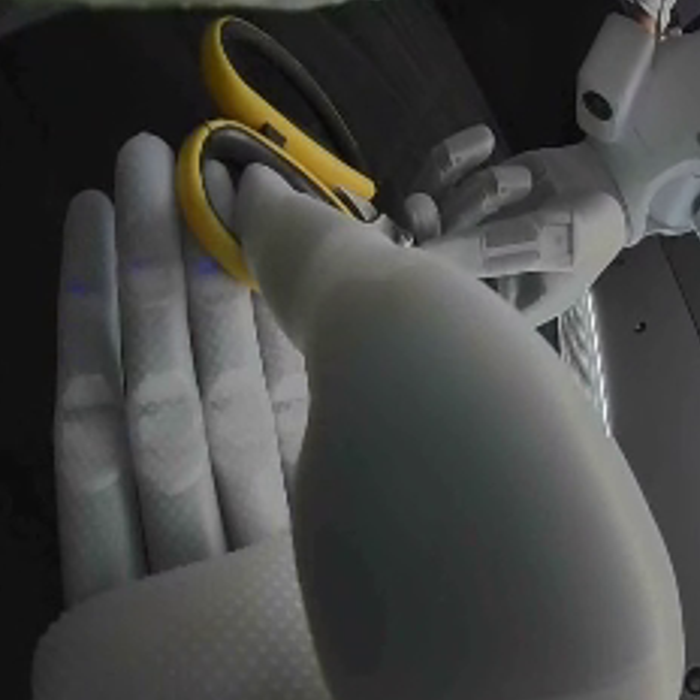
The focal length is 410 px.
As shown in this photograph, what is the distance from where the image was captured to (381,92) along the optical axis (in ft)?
3.935

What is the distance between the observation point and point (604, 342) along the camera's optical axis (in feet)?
5.929

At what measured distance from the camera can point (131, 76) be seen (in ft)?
1.798

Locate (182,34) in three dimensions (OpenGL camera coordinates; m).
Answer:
(-0.324, 0.474, -0.645)

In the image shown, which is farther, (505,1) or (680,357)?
(505,1)

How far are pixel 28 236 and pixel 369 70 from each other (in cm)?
108.8

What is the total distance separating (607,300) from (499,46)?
1443 millimetres

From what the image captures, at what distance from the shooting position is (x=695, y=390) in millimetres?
1298

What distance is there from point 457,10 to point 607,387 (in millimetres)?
2041

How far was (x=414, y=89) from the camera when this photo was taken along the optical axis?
1438 millimetres

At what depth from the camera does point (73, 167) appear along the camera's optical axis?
45.7cm

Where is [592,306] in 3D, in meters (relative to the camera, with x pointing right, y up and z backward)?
(1.333, 0.181, -1.990)

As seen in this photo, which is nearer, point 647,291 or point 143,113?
point 143,113

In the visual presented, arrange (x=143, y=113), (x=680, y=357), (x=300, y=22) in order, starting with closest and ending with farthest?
(x=143, y=113)
(x=300, y=22)
(x=680, y=357)

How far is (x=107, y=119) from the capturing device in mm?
505

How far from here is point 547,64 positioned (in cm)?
211.5

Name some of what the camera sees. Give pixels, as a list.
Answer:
- yellow handles (276, 98)

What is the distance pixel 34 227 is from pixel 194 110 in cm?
33.8
